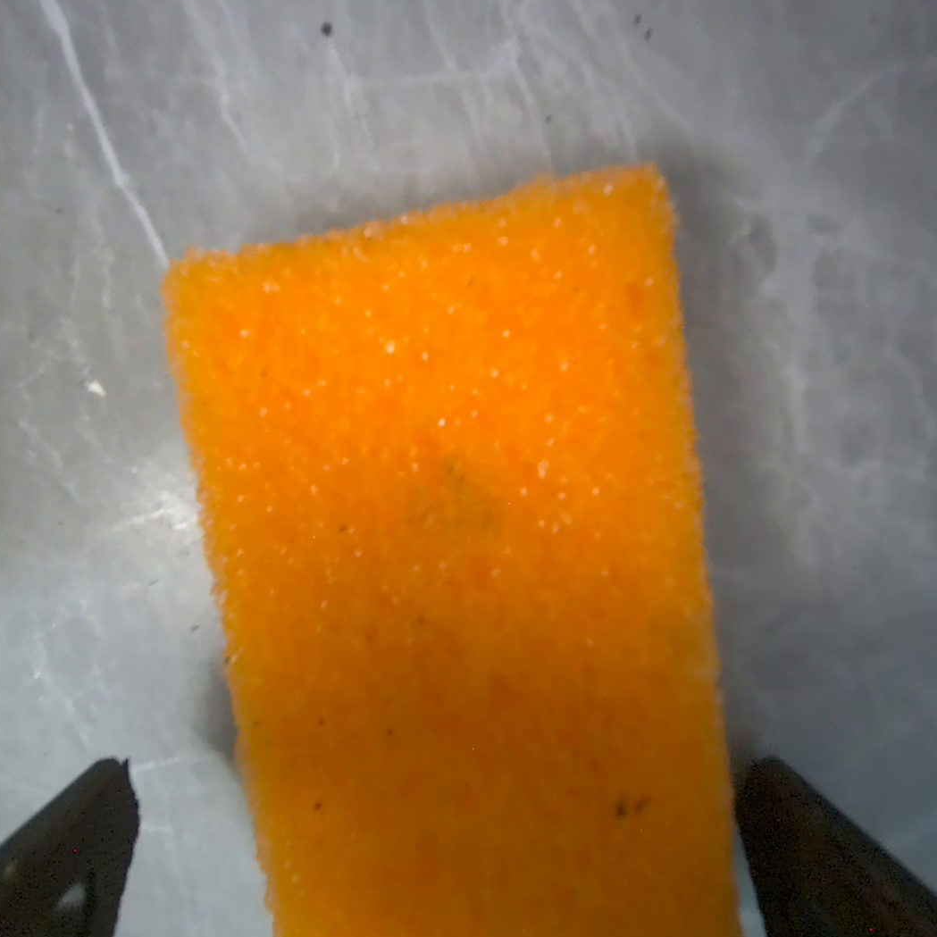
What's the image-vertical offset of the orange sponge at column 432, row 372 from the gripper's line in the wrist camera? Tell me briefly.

0.061 meters up in the wrist view.

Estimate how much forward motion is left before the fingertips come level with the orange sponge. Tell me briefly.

Around 0.013 meters forward.

